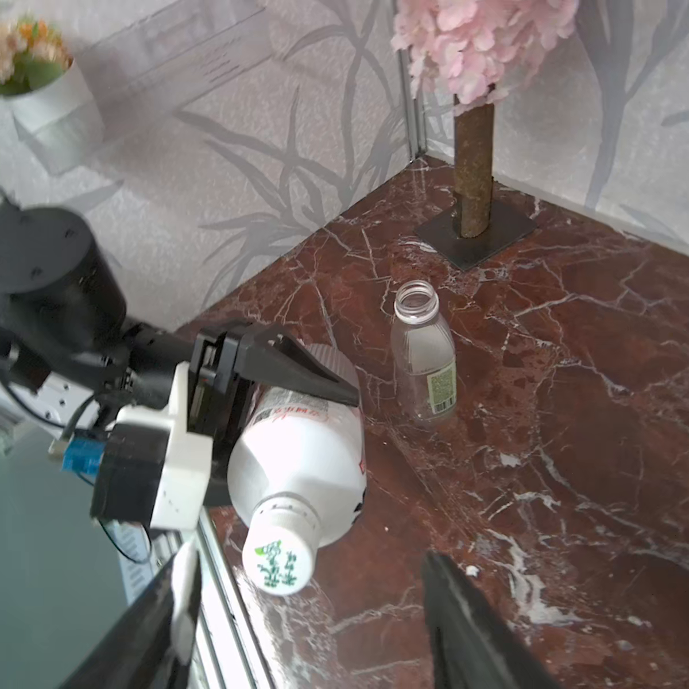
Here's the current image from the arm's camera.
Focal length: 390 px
Q1. How much more must the gripper move forward for its fingers to be level with the white bottle near (298,455)?
A1. 83mm

Q2. Relative to the gripper, how far over to the left or right is the white bottle near (298,455)?
A2. 5mm to the left

